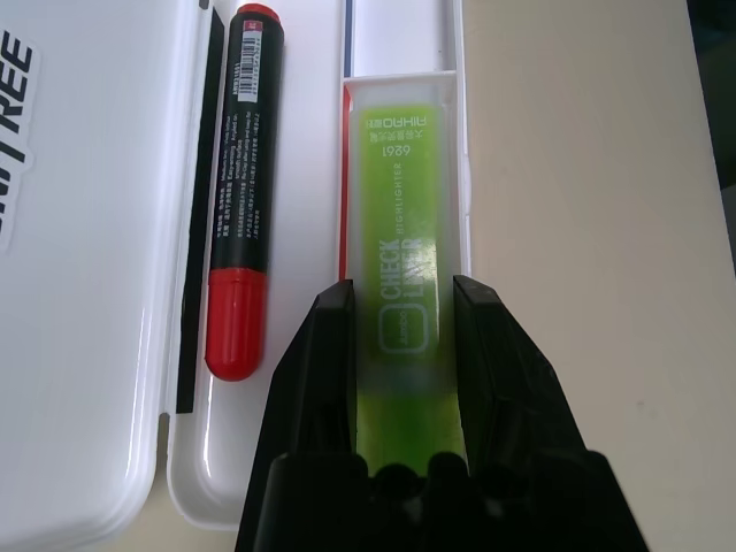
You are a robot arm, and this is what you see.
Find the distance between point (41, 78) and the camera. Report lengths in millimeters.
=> About 120mm
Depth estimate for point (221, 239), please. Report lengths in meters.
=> About 0.140m
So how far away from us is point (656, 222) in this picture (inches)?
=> About 5.4in
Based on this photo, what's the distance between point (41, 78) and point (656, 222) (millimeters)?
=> About 179mm
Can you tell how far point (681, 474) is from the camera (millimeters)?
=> About 124mm
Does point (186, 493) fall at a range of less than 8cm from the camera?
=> No
